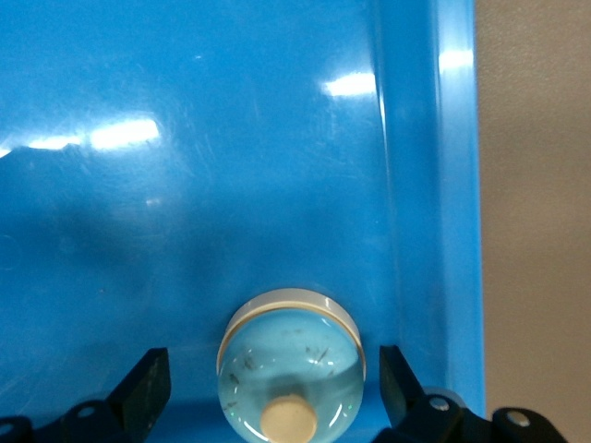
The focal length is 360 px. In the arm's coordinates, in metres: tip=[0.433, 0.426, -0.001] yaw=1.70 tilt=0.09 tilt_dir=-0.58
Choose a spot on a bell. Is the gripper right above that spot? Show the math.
Bell: pixel (290, 365)
Where the gripper would land: (274, 352)
Gap right in the image: about 0.010 m
Gap up in the image: about 0.014 m (as if seen from straight overhead; perspective puts the point's pixel below the landing spot)
Image right, in the arm's axes = (cos(yaw), sin(yaw)) = (cos(1.70), sin(1.70)) = (-0.129, 0.992)
Image up, in the arm's axes = (-sin(yaw), cos(yaw)) = (-0.992, -0.129)
Move = gap right * image right + gap up * image up = 0.010 * (-0.129, 0.992) + 0.014 * (-0.992, -0.129) = (-0.015, 0.008) m
Target = tip + move = (0.433, 0.426) + (-0.015, 0.008) = (0.418, 0.434) m
Length of the move = sqrt((-0.015)^2 + 0.008^2) = 0.017 m
Lined up (within 0.02 m)? 0.017 < 0.02, so yes
